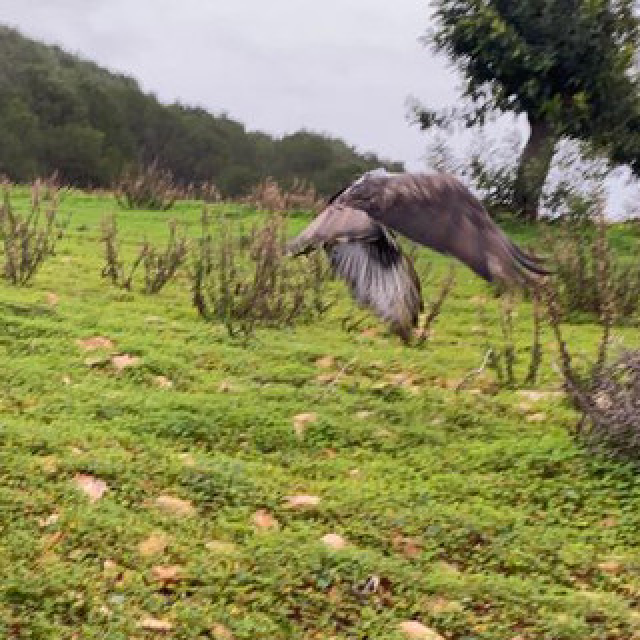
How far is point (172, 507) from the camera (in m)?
4.02
